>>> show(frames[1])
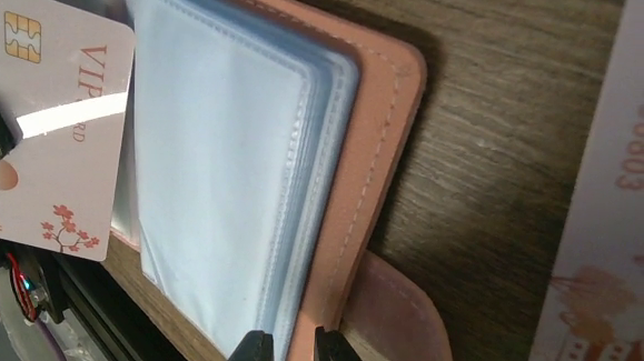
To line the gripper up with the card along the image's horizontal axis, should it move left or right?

left

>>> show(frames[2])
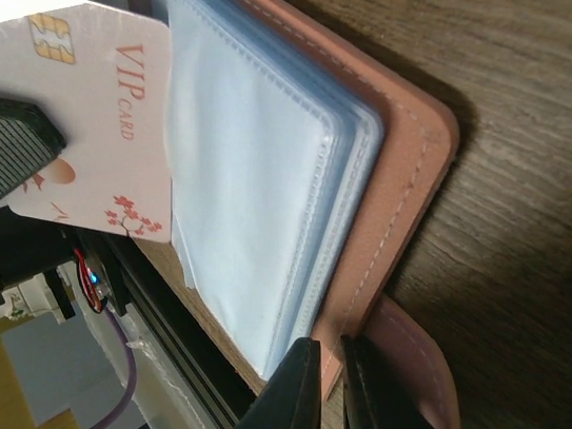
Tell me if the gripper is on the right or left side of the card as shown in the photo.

right

